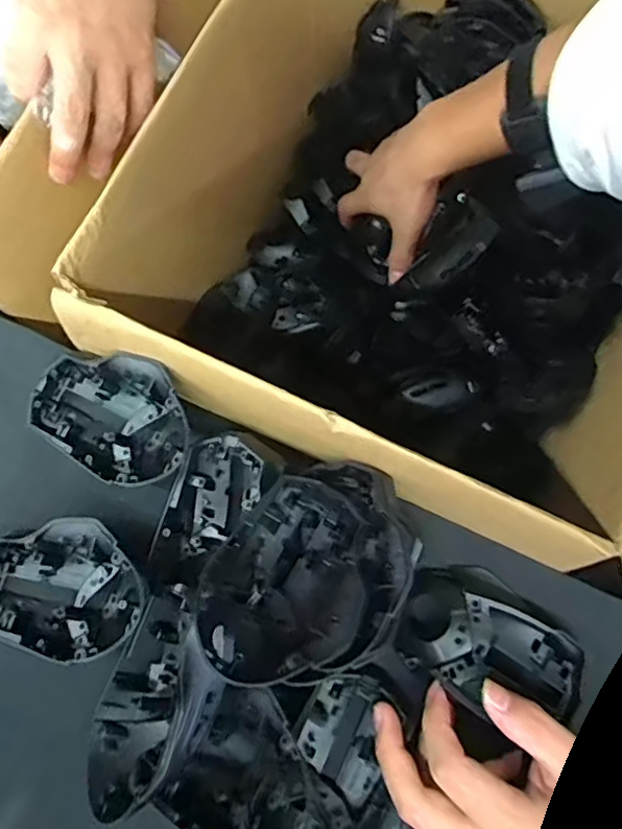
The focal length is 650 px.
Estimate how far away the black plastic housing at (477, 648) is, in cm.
37.5
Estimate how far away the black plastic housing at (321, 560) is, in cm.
34.7
